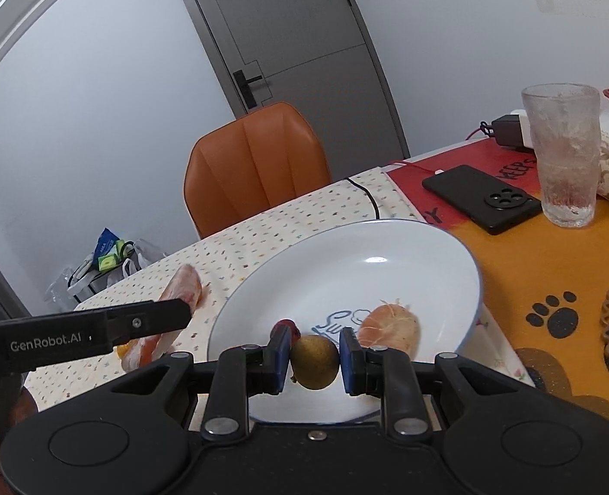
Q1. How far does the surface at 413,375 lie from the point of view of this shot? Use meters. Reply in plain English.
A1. The camera sees the surface at 413,375 at a depth of 0.077m.

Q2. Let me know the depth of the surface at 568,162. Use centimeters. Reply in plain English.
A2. The surface at 568,162 appears at a camera distance of 20.0cm.

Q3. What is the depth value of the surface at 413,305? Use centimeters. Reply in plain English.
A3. The distance from the camera to the surface at 413,305 is 23.2cm.

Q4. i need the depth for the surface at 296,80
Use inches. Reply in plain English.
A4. From where the picture was taken, the surface at 296,80 is about 66.4in away.

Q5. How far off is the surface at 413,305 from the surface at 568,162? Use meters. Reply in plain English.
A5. Straight-line distance, the surface at 568,162 to the surface at 413,305: 0.188m.

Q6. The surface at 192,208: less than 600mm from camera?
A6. No

